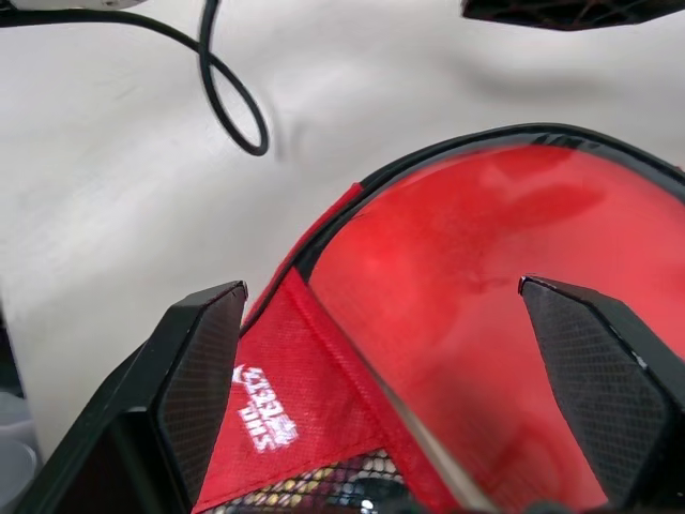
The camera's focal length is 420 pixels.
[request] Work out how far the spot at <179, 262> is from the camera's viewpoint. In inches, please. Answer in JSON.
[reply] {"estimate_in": 9.0}
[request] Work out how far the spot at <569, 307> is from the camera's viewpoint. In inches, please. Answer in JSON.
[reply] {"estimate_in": 3.3}
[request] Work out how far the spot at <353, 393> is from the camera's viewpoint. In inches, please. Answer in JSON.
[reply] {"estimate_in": 6.0}
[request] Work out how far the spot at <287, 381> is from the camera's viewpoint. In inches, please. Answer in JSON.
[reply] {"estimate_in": 6.2}
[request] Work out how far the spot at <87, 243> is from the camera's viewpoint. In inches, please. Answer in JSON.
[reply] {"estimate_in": 9.9}
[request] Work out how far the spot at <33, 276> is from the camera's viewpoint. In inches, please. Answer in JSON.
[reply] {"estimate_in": 9.7}
